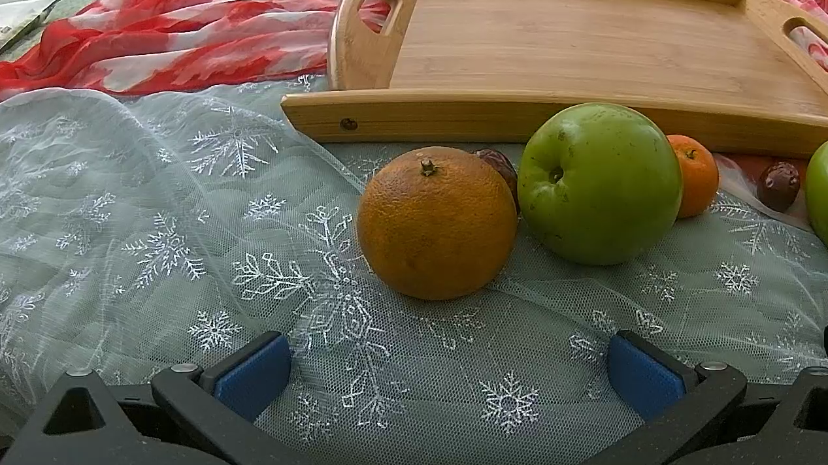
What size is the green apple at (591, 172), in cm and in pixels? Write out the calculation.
True size: about 5.3 cm
Edges: (556, 114), (640, 252)
Apparent size = sqrt((640 - 556)^2 + (252 - 114)^2) = 162 px
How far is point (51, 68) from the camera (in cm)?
31.7
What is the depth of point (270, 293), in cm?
15.6
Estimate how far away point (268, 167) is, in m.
0.207
